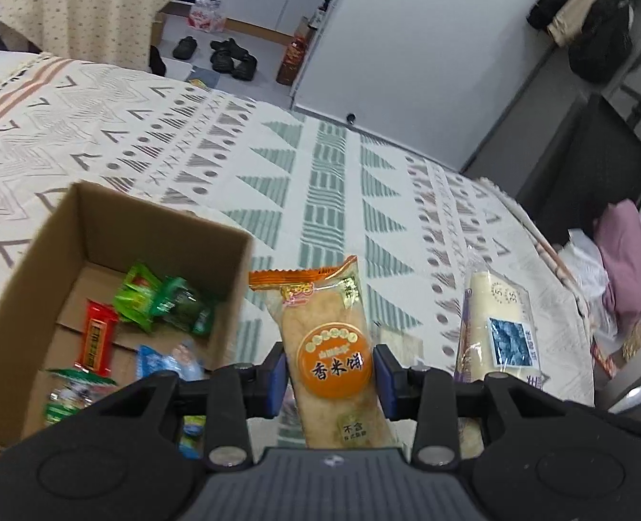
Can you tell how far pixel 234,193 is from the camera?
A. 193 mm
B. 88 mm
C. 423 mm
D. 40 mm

C.

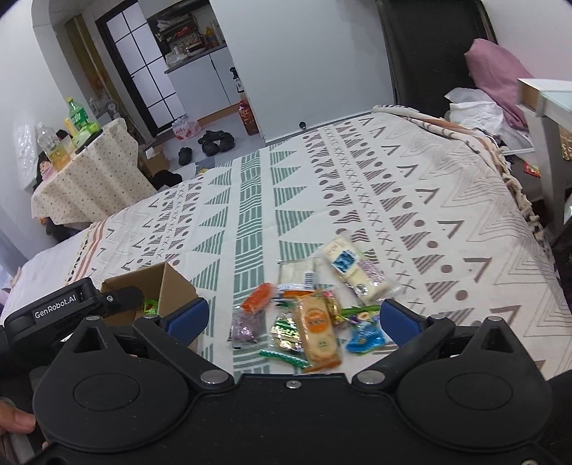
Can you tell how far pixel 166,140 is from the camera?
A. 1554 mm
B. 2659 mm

B.

